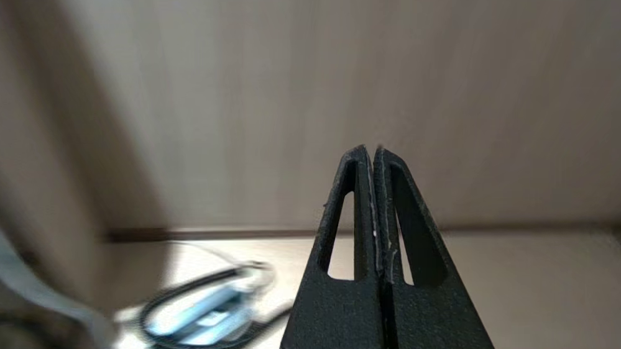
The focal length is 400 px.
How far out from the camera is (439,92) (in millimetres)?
668

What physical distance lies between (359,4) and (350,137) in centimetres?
25.3

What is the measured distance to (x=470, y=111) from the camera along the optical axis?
0.694 m

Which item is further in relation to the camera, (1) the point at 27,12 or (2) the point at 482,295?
(2) the point at 482,295

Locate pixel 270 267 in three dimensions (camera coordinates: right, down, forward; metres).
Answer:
(-0.091, 0.213, 0.932)

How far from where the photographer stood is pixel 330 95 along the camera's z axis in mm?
684

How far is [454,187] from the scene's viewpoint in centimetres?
84.5

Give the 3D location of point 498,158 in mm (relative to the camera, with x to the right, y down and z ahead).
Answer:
(373, -33, 776)

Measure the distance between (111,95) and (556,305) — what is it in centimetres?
95.3

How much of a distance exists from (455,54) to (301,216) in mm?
497

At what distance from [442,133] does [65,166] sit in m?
0.689

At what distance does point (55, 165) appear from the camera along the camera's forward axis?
0.703 m

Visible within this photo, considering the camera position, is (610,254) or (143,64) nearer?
(143,64)

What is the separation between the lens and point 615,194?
848 millimetres

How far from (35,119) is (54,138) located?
69mm

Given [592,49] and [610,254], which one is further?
[610,254]

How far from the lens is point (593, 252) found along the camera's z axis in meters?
0.912

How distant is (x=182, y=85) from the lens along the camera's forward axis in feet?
2.230

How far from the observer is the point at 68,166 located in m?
0.757

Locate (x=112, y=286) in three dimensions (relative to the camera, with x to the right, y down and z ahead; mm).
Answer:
(-420, 239, 878)

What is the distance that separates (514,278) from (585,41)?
51.4 centimetres
